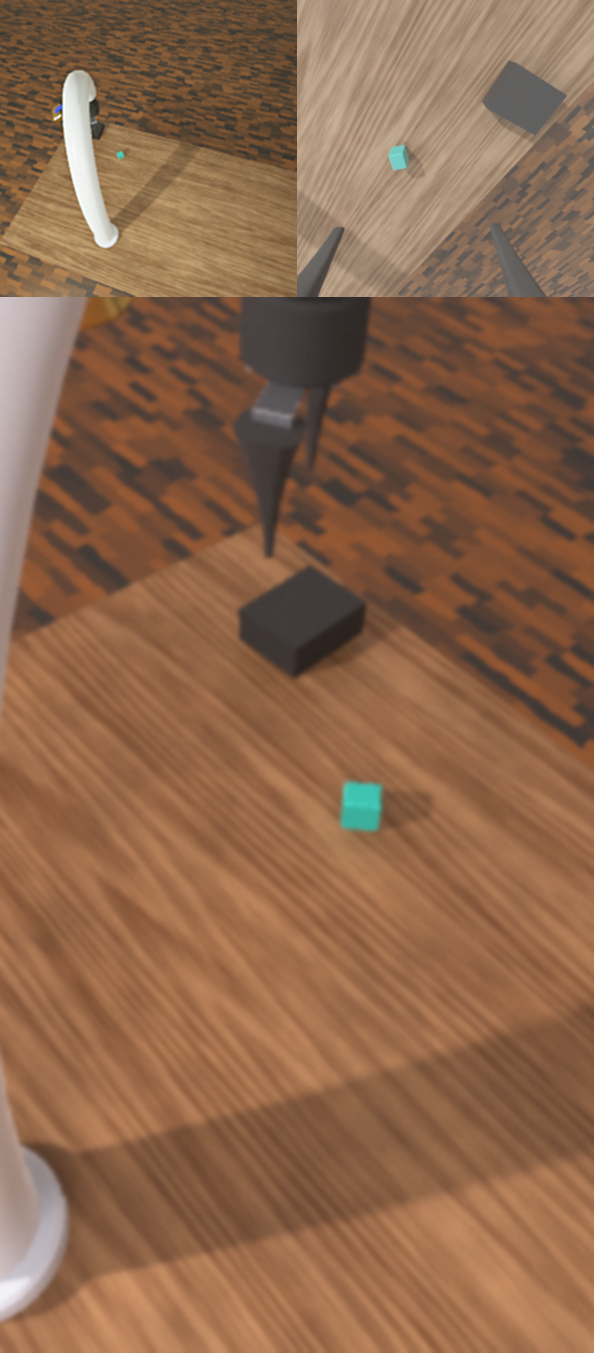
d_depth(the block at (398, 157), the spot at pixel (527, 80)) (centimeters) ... 4.6
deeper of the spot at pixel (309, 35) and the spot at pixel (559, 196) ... spot at pixel (559, 196)
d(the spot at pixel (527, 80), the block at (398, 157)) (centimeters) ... 19.9
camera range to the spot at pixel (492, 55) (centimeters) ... 28.7
